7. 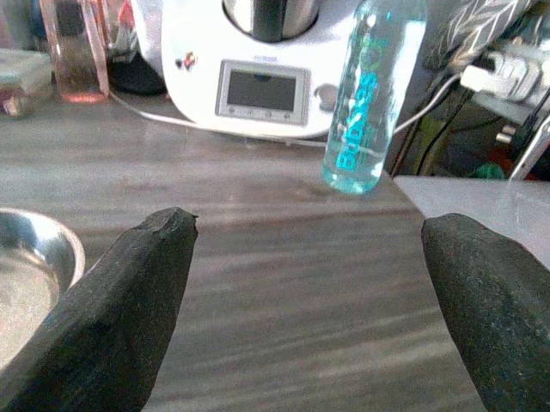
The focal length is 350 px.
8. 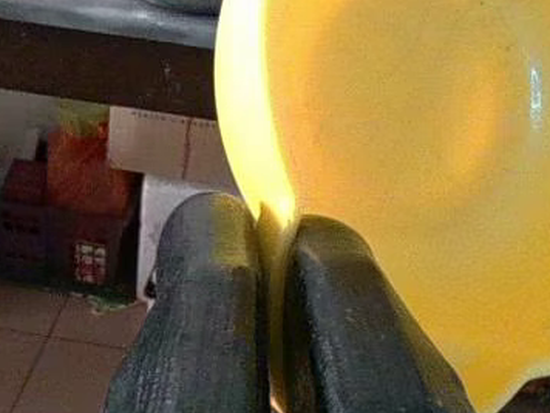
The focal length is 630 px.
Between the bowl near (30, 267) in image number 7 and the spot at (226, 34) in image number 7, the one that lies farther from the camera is the spot at (226, 34) in image number 7.
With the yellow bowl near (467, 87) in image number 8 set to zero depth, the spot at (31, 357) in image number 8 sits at 90 centimetres.
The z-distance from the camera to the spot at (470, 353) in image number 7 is 8 centimetres.
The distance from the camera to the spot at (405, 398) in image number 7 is 19 centimetres.
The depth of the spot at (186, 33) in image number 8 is 51 centimetres.
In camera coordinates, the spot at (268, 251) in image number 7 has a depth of 28 centimetres.
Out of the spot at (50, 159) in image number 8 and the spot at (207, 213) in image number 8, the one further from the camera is the spot at (50, 159) in image number 8.
